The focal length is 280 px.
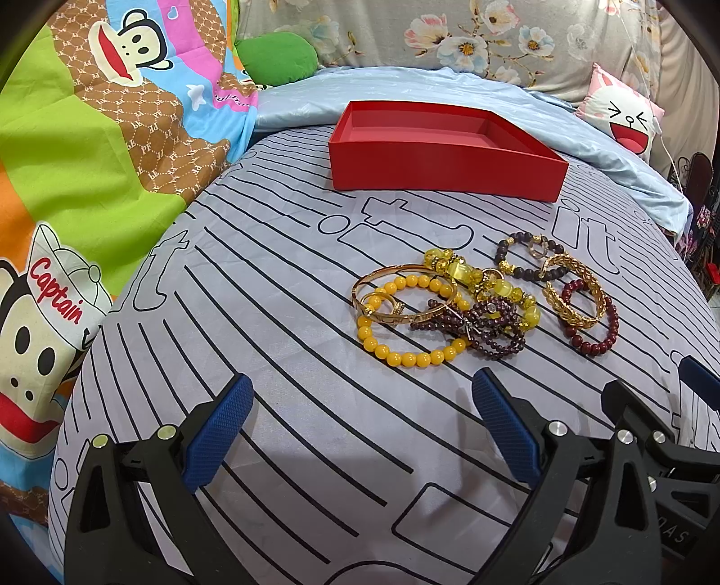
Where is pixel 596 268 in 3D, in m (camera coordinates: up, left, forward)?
(0.020, -0.202, 0.173)

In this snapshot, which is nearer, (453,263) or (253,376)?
(253,376)

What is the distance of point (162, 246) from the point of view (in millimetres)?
209

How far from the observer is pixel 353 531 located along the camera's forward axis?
82 millimetres

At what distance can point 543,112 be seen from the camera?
0.560 meters

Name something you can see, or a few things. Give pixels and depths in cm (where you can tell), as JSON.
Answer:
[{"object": "purple bead bracelet", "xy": [486, 326]}, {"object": "cartoon monkey blanket", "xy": [90, 149]}, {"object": "empty red box", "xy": [443, 167], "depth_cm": 22.3}, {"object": "gold bangle", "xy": [383, 288]}, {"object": "yellow bead bracelet", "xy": [407, 331]}]

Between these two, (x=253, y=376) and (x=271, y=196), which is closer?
(x=253, y=376)

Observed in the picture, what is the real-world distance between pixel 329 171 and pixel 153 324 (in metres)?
0.231

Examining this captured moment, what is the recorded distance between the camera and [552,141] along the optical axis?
364 mm

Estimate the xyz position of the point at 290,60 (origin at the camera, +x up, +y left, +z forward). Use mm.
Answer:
(842, 254, 720)

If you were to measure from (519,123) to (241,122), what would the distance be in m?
0.490

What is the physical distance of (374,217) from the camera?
0.218 meters

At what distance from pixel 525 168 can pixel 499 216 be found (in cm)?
6.2

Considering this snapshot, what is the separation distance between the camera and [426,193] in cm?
24.2

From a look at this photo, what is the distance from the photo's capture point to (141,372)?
128 millimetres

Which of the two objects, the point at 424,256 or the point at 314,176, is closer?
the point at 424,256

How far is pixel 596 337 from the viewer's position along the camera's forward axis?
0.133 m
